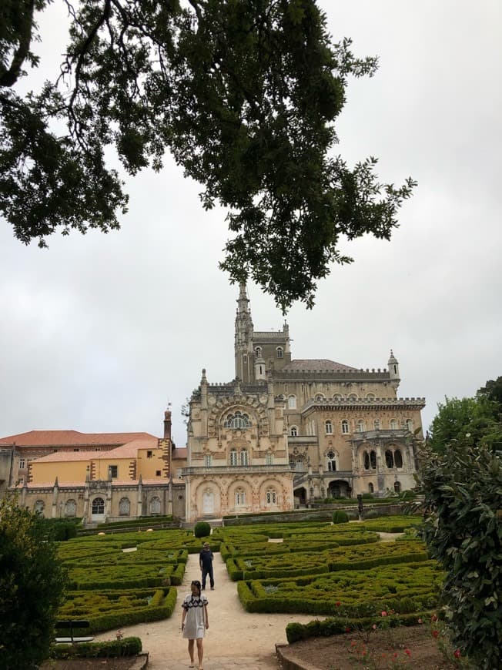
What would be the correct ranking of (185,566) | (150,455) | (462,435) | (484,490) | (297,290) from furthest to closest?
(150,455), (185,566), (297,290), (462,435), (484,490)

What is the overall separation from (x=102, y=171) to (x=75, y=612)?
9.28 m

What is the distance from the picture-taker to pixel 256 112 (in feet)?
29.1

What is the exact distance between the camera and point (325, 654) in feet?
26.8

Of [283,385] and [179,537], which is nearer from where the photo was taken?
[179,537]

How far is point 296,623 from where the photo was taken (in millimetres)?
9164

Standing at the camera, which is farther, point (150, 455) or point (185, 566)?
point (150, 455)

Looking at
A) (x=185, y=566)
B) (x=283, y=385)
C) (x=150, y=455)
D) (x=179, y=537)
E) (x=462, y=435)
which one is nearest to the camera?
(x=462, y=435)

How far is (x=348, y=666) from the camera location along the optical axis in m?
7.42

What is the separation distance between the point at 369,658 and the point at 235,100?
879 cm

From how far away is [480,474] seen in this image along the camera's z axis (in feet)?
18.5

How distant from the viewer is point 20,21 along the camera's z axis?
27.9 ft

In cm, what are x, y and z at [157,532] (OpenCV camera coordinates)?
(-578, 1220, 3316)

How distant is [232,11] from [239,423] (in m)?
44.7

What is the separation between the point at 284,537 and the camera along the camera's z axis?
26.5 m

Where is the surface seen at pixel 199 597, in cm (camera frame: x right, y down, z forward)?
(-88, 446, 913)

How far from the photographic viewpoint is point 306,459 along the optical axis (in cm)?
5828

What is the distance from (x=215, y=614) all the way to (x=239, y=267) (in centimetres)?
792

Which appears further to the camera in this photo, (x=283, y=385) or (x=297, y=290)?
(x=283, y=385)

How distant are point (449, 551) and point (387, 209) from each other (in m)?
5.57

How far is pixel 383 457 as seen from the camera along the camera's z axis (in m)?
54.5

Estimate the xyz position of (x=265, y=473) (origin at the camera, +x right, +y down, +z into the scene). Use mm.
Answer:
(1283, 12452, 48375)

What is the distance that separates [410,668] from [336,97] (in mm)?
7994
